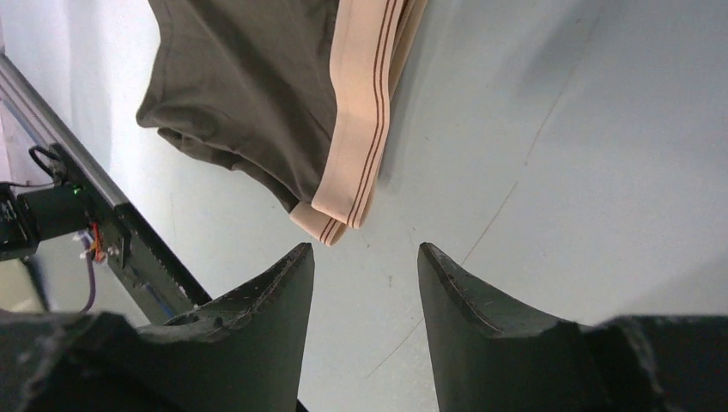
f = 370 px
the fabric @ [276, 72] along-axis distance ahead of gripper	12.9 centimetres
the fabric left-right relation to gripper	left
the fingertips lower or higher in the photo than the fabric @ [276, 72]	lower
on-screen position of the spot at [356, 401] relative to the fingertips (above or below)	below
